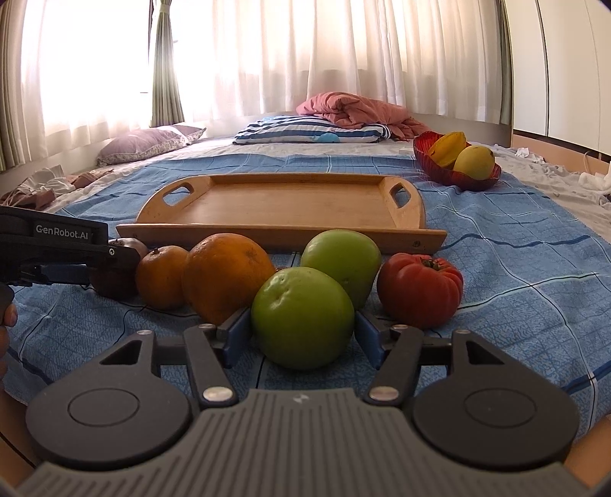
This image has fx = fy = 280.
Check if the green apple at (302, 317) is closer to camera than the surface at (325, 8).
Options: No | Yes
Yes
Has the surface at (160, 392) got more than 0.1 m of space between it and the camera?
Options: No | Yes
No
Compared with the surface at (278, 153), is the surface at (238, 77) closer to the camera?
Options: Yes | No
No
